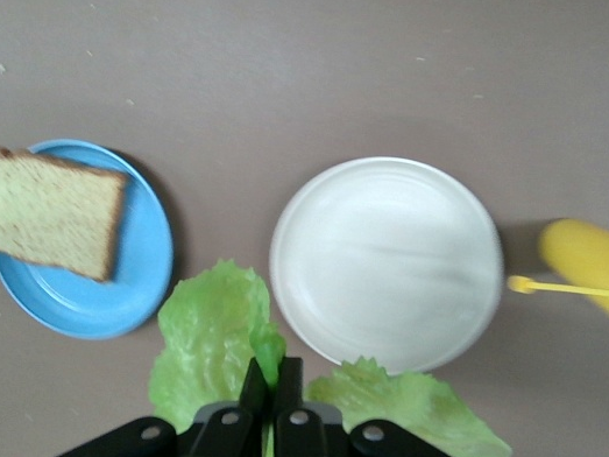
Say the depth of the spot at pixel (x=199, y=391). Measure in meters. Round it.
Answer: 0.16 m
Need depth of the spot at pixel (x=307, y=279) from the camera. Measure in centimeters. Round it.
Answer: 43 cm
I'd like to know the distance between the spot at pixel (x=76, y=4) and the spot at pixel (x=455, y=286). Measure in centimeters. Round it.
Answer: 44 cm
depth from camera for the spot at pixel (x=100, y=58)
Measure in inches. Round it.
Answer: 17 in
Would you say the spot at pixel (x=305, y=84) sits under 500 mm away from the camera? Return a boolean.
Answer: True
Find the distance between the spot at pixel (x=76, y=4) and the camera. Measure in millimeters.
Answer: 424 mm
